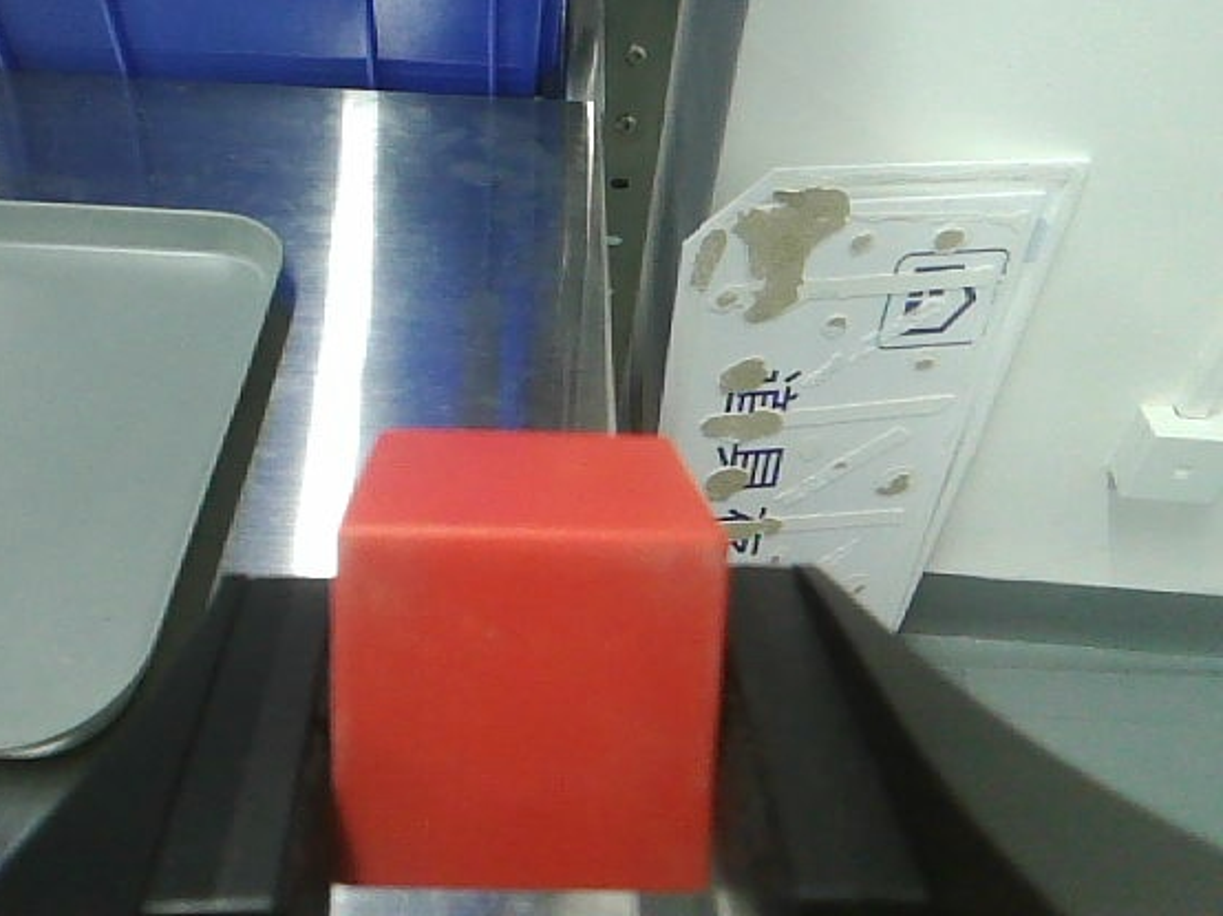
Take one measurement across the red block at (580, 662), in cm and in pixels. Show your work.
True size ≈ 3.2 cm
Opposite edges: (331, 655), (720, 667)
Size in pixels = √((720 − 331)² + (667 − 655)²) = 389 px
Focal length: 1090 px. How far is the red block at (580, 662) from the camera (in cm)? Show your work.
Depth = focal length × true size ÷ size in pixels = 1090 × 3.2 ÷ 389 = 9.0 cm
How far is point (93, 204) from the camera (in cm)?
48.5
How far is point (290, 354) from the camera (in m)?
0.413
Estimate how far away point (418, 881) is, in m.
0.096
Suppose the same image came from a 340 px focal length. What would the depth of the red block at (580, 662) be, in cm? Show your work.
Depth = focal length × true size ÷ size in pixels = 340 × 3.2 ÷ 389 = 2.8 cm
